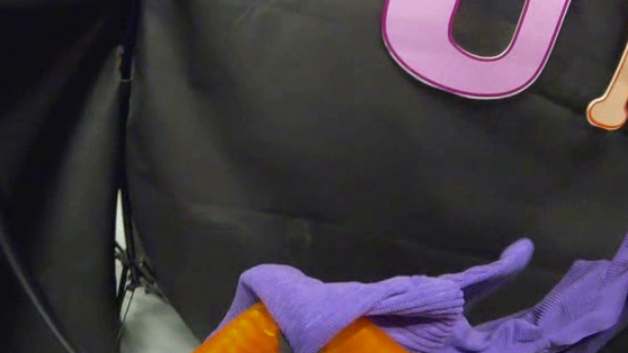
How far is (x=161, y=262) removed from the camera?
631 millimetres

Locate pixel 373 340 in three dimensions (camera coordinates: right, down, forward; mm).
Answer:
(20, 64, 110)

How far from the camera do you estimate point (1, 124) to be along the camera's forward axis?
0.27 metres

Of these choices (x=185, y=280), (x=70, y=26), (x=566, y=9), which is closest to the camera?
(x=70, y=26)

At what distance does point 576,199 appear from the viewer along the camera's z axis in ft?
1.75

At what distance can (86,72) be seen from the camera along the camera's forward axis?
1.232 feet

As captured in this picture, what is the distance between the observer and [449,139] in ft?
1.69

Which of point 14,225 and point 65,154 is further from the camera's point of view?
point 65,154

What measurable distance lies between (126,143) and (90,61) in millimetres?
171

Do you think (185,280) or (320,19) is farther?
(185,280)

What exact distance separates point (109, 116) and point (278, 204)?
303 mm

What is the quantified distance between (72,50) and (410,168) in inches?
19.96

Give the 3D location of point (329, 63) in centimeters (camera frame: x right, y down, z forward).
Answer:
(2.2, -17.3, 46.5)

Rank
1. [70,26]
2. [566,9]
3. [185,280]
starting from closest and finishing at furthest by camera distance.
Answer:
1. [70,26]
2. [566,9]
3. [185,280]

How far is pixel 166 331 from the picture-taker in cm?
91.3

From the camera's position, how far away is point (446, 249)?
62.2 centimetres

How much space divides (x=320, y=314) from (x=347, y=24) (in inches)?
17.05

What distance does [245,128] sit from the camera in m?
0.51

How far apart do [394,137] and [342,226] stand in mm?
192

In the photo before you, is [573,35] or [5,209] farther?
[573,35]

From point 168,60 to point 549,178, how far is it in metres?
0.65

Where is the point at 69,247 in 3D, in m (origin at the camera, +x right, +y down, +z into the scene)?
(-0.375, 0.138, 0.456)

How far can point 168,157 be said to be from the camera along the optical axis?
0.52 meters
